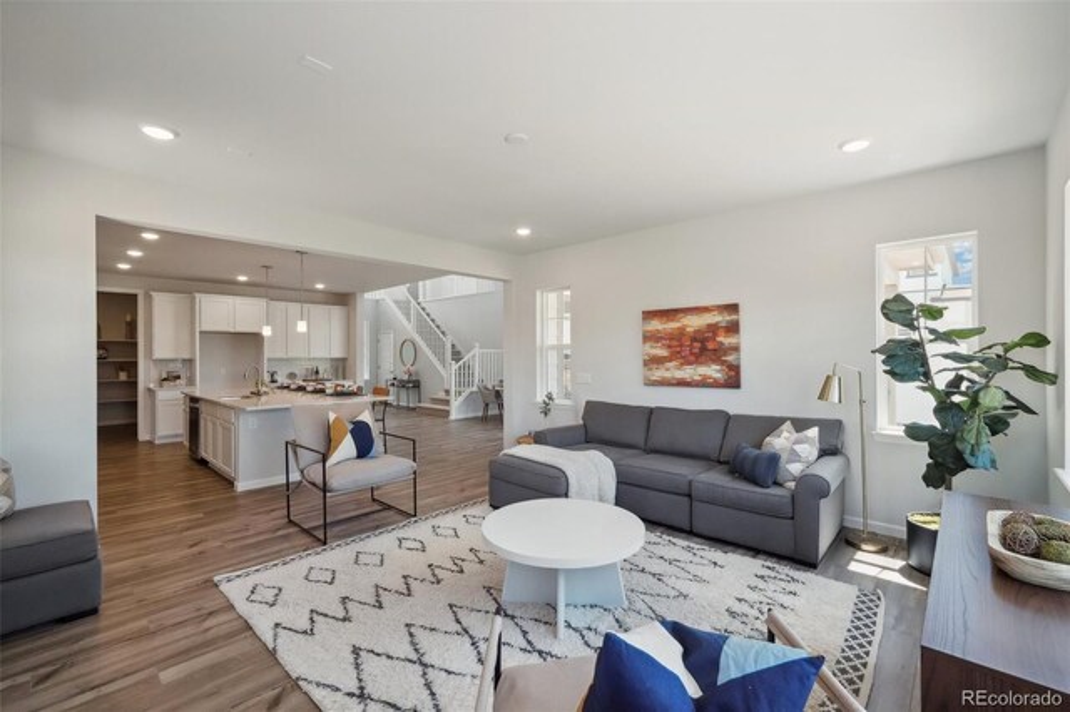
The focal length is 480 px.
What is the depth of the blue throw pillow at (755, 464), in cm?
333.6
